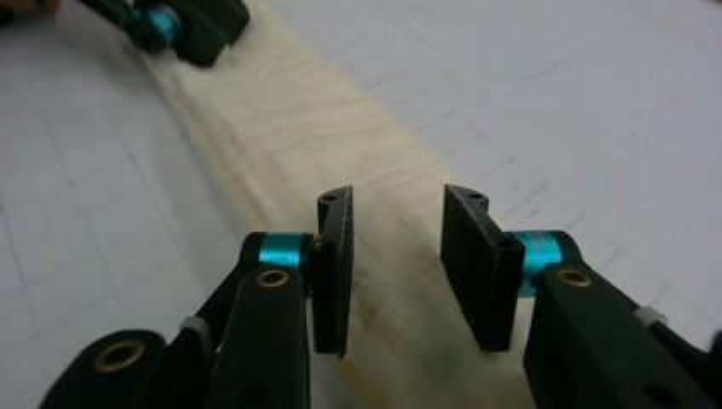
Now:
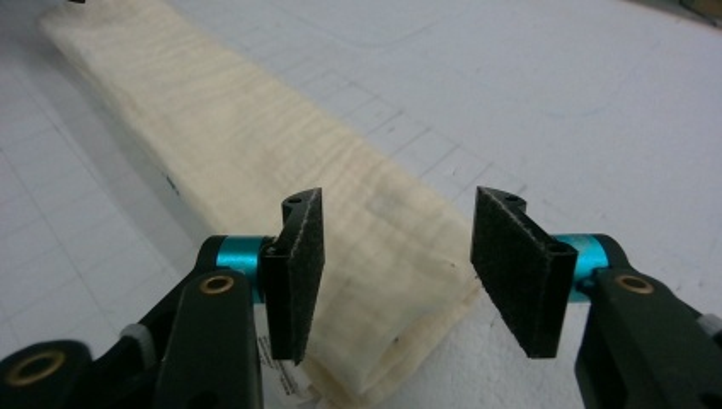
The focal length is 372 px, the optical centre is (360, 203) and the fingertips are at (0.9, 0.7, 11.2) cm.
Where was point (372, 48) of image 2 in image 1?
[498, 82]
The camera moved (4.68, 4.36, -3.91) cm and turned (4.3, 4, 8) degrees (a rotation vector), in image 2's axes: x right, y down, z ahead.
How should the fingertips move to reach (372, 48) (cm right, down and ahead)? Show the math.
Match in image 1: (498, 82)
Lens distortion: small
Corrected for the turn = (498, 82) rotated by (-4.3, -4, -8) degrees = (451, 99)
Disparity in x = 451 - 372 = 79 px
Pixels from centre = 451 - 360 = 91 px
Depth = (focal length * move right - pixels from centre * move ahead) / disparity = (372 * 4.68 - 91 * (-3.91)) / 79 = (1740.96 - (-355.81)) / 79 = 2096.77 / 79 = 26.5 cm
Right of the camera = (x - centre x) * depth / focal length = (372 - 360) * 26.5 / 372 = 0.9 cm
Down from the camera = (y - centre y) * depth / focal length = (48 - 203) * 26.5 / 372 = -11.0 cm
From the fingertips = (right, down, depth) - fingertips = (0.9, -11.0, 26.5) - (0.9, 0.7, 11.2) = (0.0, -11.7, 15.3) cm
Would the fingertips close on that exact spot? no
